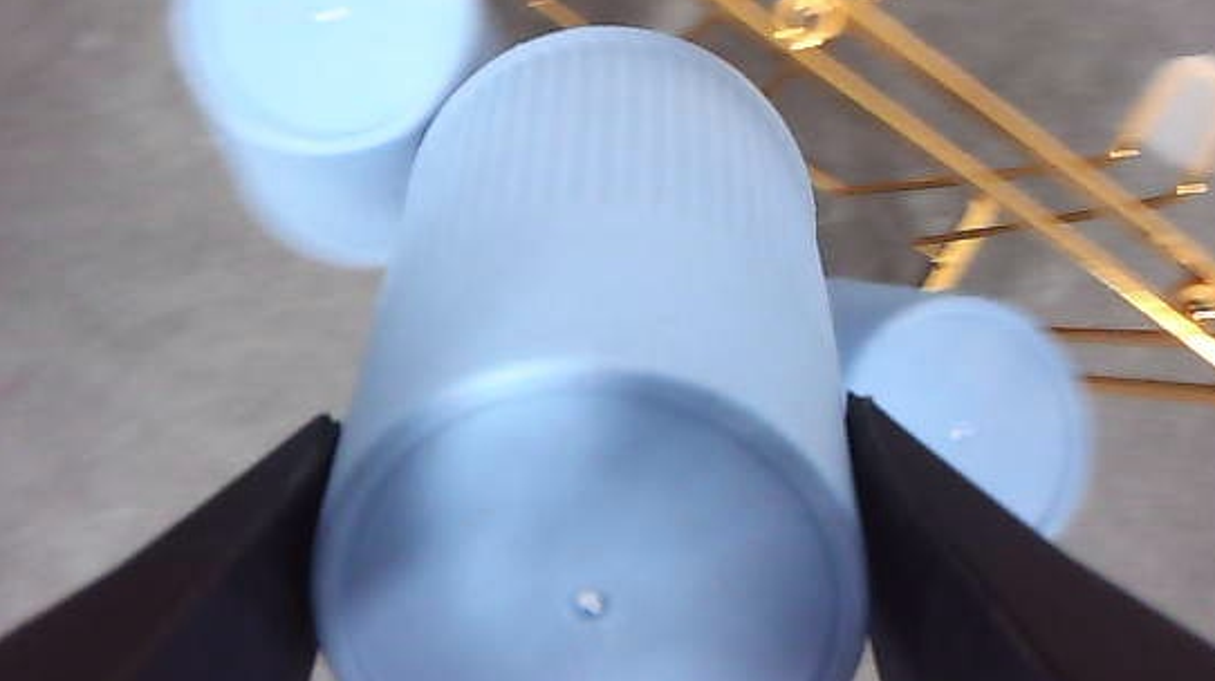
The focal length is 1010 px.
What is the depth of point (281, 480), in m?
0.10
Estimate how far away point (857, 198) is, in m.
0.36
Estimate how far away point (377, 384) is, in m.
0.10
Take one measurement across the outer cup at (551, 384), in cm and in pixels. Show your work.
True span: about 5.0 cm
Edge pixels: (362, 384), (839, 384)
Span in pixels = 839 - 362 = 477 px
